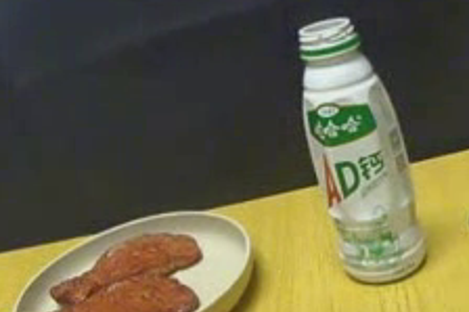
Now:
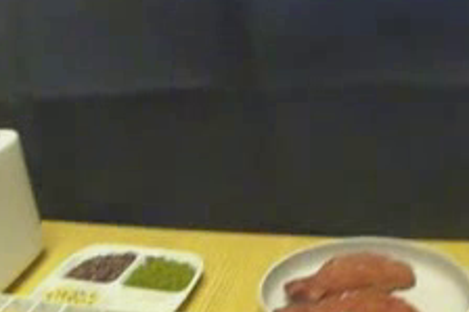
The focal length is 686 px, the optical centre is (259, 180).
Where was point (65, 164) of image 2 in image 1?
out of view
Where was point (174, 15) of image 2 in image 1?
out of view
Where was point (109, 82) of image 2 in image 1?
out of view
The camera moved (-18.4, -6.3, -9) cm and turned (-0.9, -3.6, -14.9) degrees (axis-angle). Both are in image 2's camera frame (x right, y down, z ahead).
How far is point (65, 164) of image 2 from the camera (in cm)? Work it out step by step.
Match in image 1: out of view, so can't triangulate
Depth by eye: about 89.0 cm
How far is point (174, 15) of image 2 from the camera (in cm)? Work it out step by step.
Match in image 1: out of view, so can't triangulate
Depth by eye: about 78.9 cm
